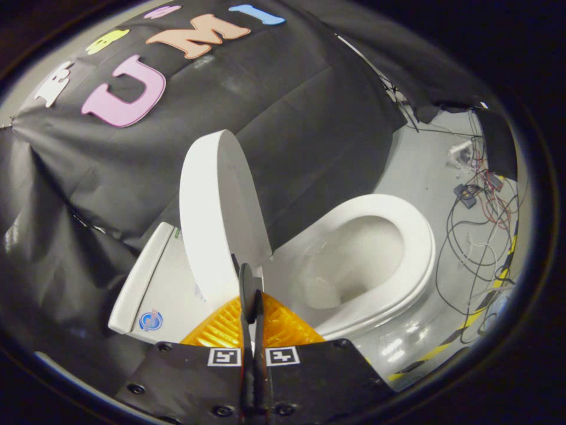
Q1. Verify: the tank at pixel (152, 283) has smaller depth from the camera than the open seat at pixel (391, 260). Answer in JSON.
A1. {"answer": true}

Q2. distance camera the point at (292, 167)
[cm] Answer in JSON.
A2. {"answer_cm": 67}

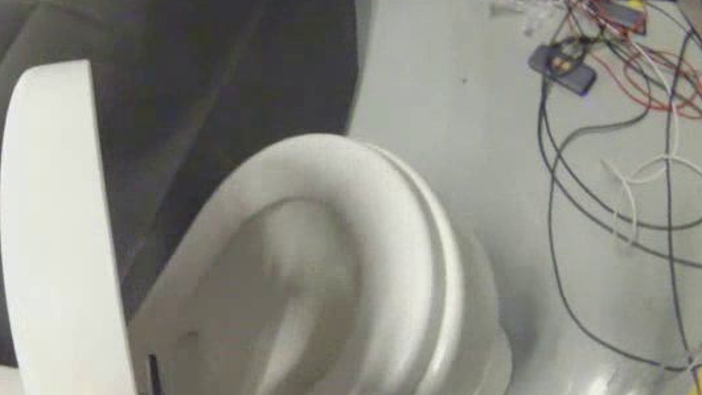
Q3. Verify: the point at (201, 219) has smaller depth from the camera than the raised toilet lid at pixel (60, 270). Answer in JSON.
A3. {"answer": false}

Q4. distance camera the point at (135, 177)
[cm] Answer in JSON.
A4. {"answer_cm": 61}

